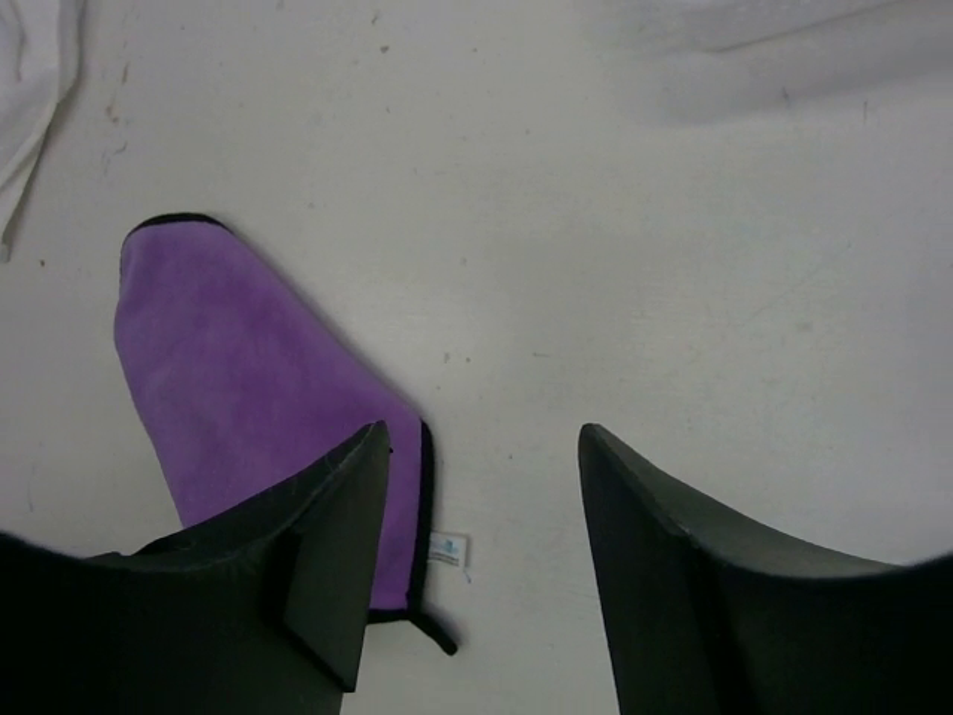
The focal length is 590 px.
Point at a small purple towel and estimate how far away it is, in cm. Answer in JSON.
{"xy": [246, 391], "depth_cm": 41.0}
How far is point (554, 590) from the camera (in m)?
0.352
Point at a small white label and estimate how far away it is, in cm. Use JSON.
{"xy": [448, 547], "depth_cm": 37.4}
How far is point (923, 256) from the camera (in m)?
0.305
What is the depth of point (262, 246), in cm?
44.0
